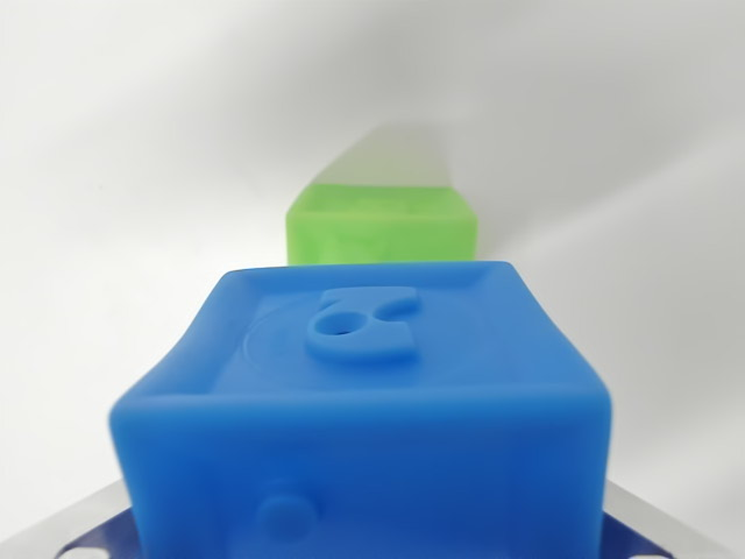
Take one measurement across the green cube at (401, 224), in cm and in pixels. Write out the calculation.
True size ≈ 5.3 cm
Edges: (286, 224), (476, 224)
Size in pixels = 476 - 286 = 190 px
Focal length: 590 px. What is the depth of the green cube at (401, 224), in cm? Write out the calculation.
Distance = focal length * true size / size in pixels = 590 * 5.3 / 190 = 16.5 cm
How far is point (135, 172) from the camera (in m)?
0.215
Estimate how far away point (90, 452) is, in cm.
24.8
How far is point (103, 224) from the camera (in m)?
0.220
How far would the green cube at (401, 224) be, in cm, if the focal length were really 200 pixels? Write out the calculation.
Distance = focal length * true size / size in pixels = 200 * 5.3 / 190 = 5.6 cm
